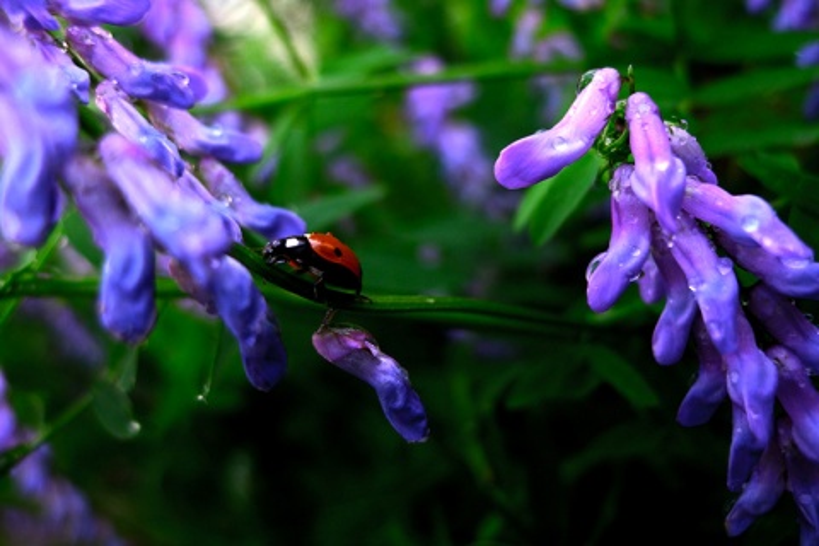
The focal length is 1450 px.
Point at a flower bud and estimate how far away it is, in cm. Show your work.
Pixel: (621, 244)
Edges: (606, 309), (630, 168)
Size in pixels = √((630 − 606)² + (309 − 168)²) = 143 px
Actual size ≈ 1.0 cm
Distance from the camera = focal length × actual size ÷ size in pixels = 1450 × 1.0 ÷ 143 = 10.1 cm
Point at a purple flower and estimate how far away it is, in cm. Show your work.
Pixel: (118, 253)
Edges: (87, 159), (142, 338)
Size in pixels = √((142 − 87)² + (338 − 159)²) = 187 px
Actual size ≈ 1.2 cm
Distance from the camera = focal length × actual size ÷ size in pixels = 1450 × 1.2 ÷ 187 = 9.3 cm
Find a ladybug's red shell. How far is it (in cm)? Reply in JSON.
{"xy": [318, 258], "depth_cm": 11.1}
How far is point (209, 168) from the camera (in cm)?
11.9
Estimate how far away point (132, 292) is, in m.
0.095
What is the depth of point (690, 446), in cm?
14.5
